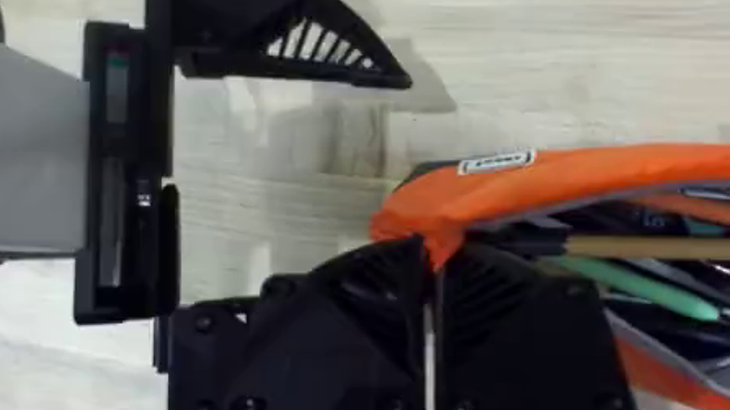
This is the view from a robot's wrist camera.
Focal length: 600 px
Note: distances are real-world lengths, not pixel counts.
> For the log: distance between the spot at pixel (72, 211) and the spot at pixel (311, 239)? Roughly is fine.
182 millimetres.
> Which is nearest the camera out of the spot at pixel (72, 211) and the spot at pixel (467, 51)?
The spot at pixel (72, 211).
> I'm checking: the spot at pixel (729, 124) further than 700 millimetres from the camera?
No.
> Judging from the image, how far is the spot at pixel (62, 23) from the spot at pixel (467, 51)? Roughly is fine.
302 millimetres.
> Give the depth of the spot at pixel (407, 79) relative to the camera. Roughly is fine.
273 millimetres.
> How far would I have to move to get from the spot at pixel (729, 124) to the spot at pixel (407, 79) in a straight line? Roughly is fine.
170 millimetres.
